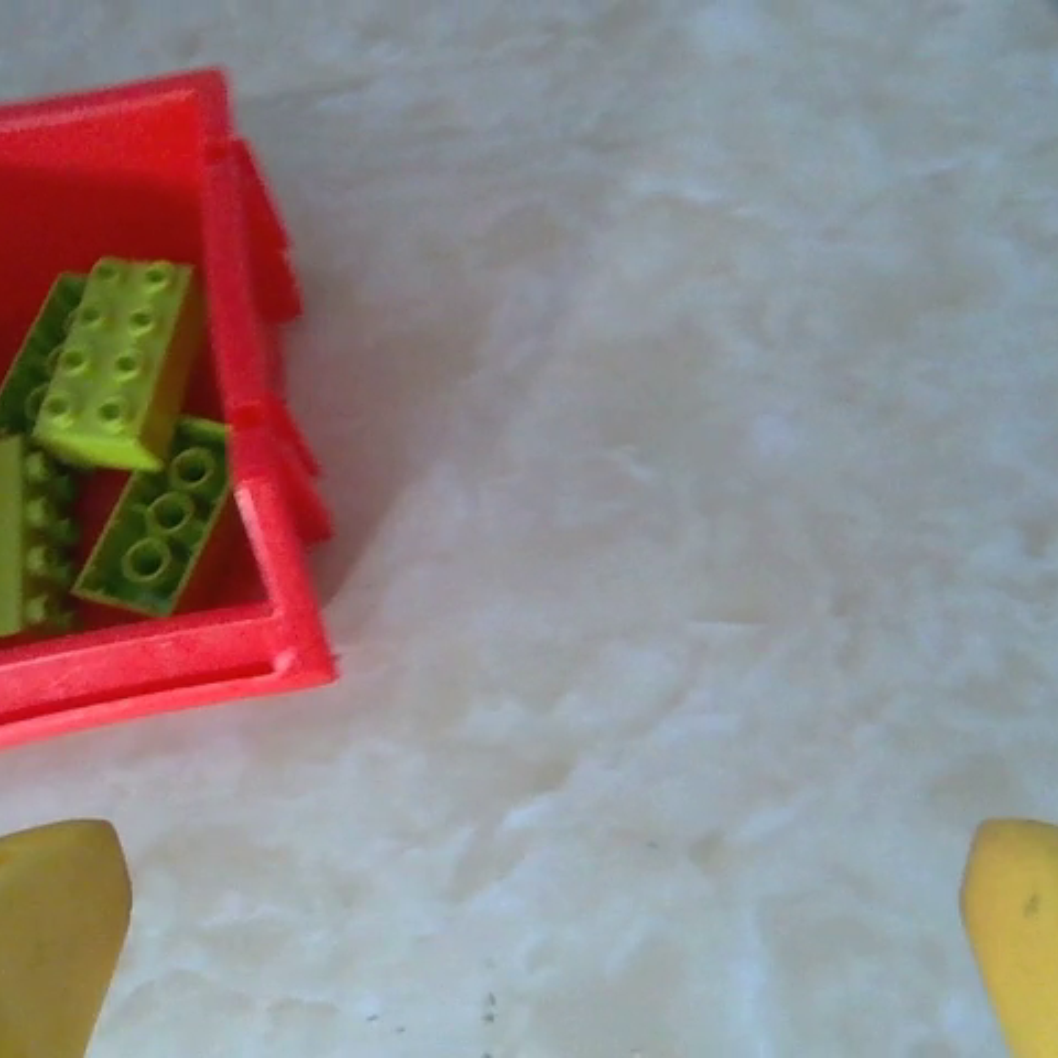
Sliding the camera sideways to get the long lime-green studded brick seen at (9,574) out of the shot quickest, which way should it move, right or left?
Right.
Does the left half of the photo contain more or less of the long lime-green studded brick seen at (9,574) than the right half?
More.
